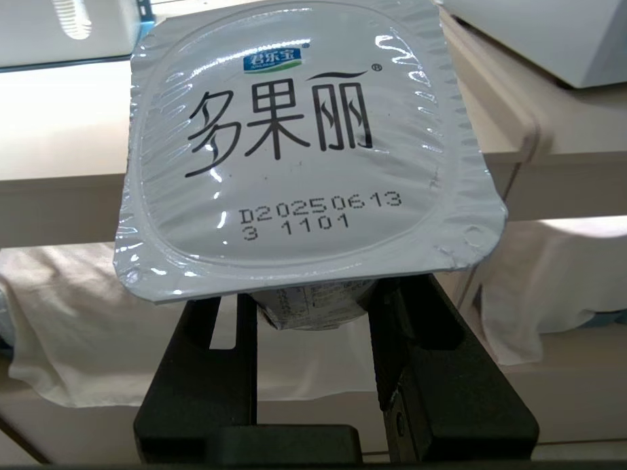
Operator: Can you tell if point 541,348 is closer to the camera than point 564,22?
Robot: no
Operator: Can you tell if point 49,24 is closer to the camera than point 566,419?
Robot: yes
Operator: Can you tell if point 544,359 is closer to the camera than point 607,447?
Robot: yes
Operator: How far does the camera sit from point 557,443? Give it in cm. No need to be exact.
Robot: 114 cm
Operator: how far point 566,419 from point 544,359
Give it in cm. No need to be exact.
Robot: 26 cm
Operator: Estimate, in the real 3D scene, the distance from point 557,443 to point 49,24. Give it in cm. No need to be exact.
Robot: 138 cm
